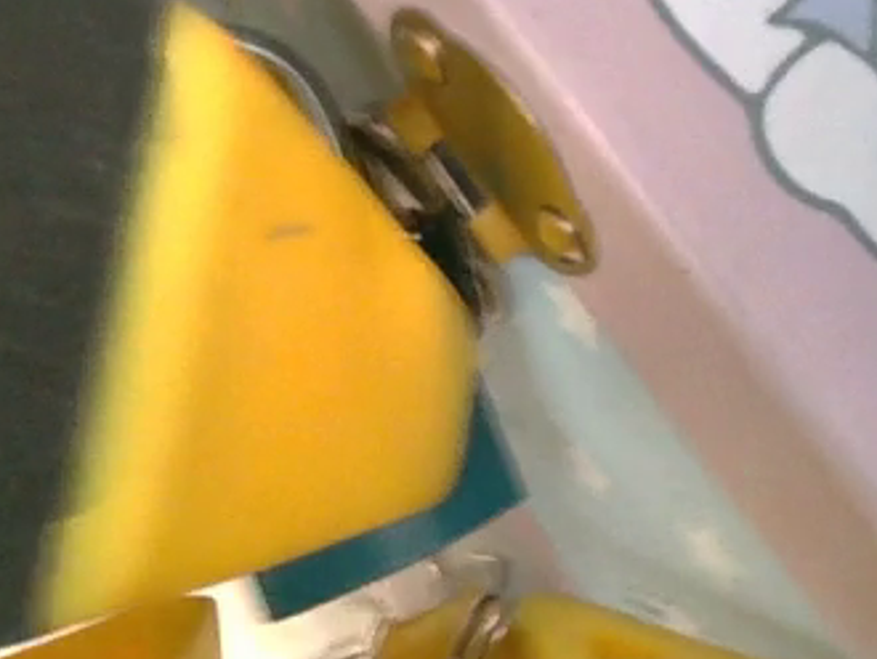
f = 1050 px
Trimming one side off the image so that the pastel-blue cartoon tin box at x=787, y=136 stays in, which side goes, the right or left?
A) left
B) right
A

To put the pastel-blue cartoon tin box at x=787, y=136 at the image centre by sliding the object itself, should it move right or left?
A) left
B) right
A

